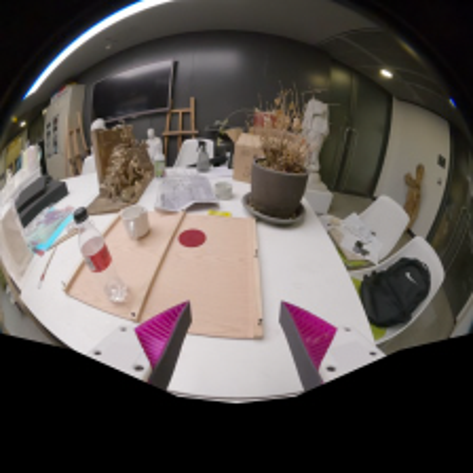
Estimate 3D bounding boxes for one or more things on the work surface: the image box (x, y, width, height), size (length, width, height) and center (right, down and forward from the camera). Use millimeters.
- wooden board: [141, 215, 123, 125], [439, 273, 20], [-75, 64, 512] mm

